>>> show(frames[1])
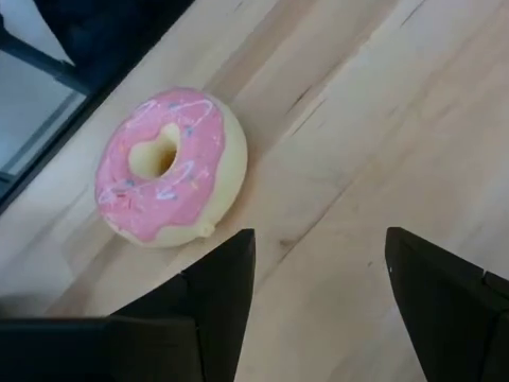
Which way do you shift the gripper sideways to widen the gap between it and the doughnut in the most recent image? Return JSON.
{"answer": "right"}
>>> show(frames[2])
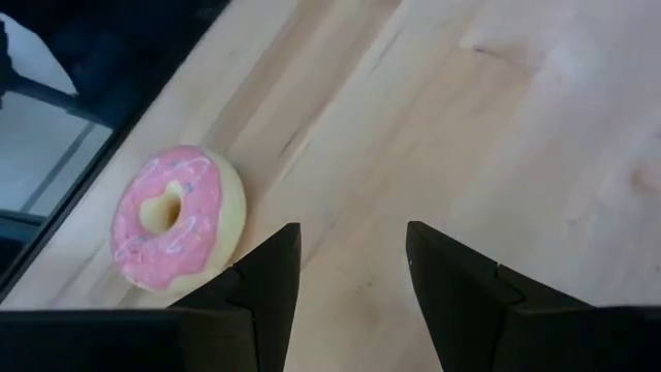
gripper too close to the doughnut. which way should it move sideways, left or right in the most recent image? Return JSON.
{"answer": "right"}
